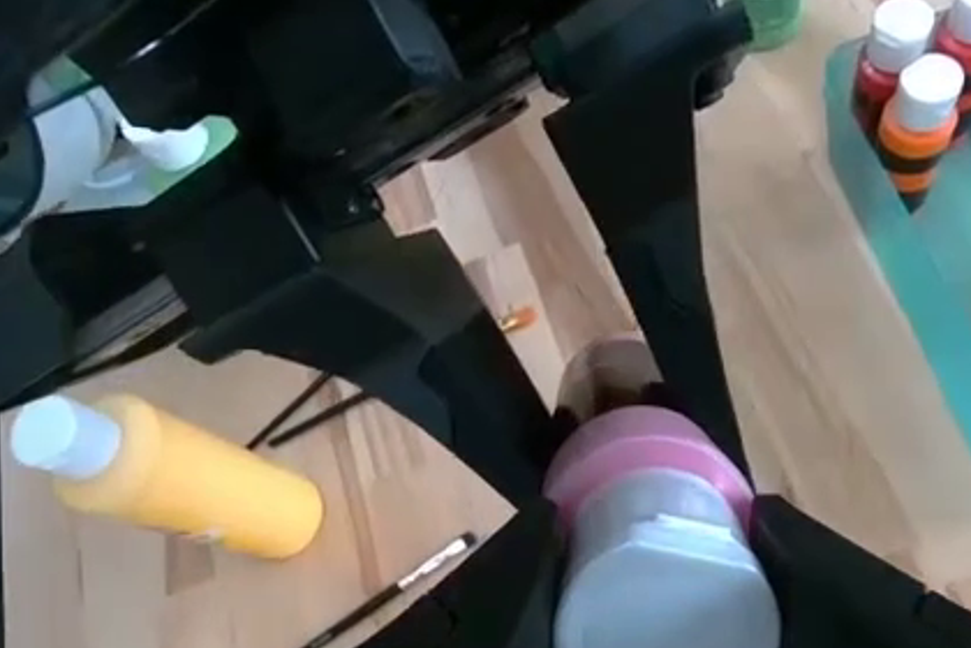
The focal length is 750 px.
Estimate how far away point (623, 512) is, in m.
0.094
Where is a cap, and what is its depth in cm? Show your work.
Position in the image: (63, 433)
Edges: (56, 472), (75, 403)
Size in the image = √((75 − 56)² + (472 − 403)²) = 72 px
Physical size ≈ 2.7 cm
Distance = focal length × physical size / size in the image = 750 × 2.7 / 72 = 28.1 cm
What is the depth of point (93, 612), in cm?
42.7
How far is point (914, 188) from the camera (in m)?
0.389
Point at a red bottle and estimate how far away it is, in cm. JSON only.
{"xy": [895, 45], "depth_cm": 35.1}
